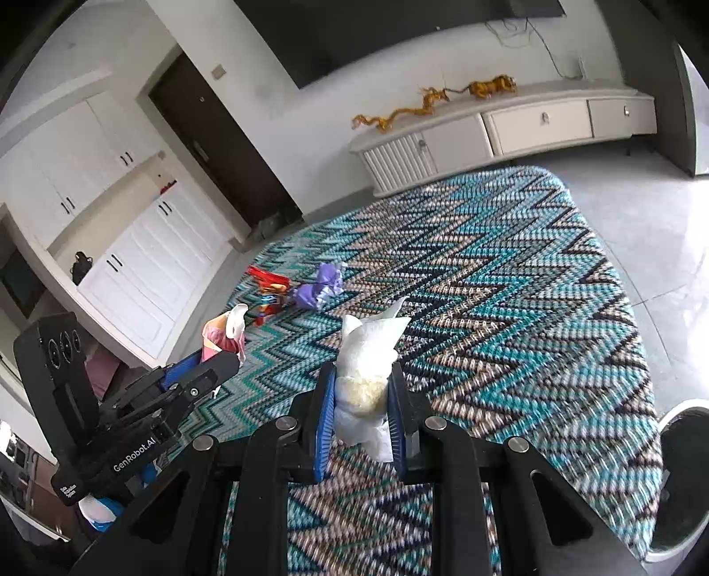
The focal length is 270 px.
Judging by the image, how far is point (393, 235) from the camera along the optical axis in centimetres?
35.9

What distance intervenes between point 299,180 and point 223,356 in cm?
165.5

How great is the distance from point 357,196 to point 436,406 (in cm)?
157.4

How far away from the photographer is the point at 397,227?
36.5cm

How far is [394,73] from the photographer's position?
1000 millimetres

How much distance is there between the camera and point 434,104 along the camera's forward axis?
1.063 metres

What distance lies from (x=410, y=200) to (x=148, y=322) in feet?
6.888

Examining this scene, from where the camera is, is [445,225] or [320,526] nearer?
[320,526]

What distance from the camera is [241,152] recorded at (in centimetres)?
197.4

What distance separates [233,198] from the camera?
2.376 meters

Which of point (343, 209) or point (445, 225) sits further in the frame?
point (343, 209)

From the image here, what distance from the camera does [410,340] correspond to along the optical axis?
23.9cm

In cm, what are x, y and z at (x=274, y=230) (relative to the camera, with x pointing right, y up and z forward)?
(-68.3, 56.5, 205.8)

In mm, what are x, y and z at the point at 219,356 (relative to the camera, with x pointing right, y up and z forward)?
(-92, -35, 159)

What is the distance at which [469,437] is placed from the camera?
7.0cm

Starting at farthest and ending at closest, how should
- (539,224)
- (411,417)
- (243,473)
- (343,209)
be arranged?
1. (343,209)
2. (539,224)
3. (411,417)
4. (243,473)

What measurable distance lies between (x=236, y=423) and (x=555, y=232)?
0.412 metres

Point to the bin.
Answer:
[683,465]

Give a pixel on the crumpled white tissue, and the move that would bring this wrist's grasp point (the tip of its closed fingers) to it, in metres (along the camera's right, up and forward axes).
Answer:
[366, 368], offset (0.001, 0.010, -0.022)
